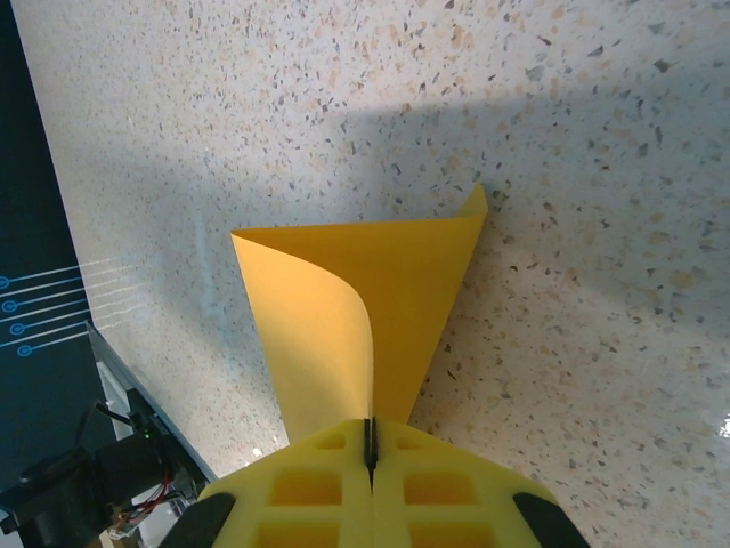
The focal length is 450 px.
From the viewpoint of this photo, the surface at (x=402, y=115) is 6 inches away.
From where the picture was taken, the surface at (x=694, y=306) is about 4 inches away.
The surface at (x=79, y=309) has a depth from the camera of 27 inches.
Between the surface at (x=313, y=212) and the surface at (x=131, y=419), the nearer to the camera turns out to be the surface at (x=313, y=212).
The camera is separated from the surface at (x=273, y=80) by 7 inches.
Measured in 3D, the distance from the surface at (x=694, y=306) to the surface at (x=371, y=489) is 3 inches.
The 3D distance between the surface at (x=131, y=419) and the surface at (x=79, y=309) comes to 10 inches.
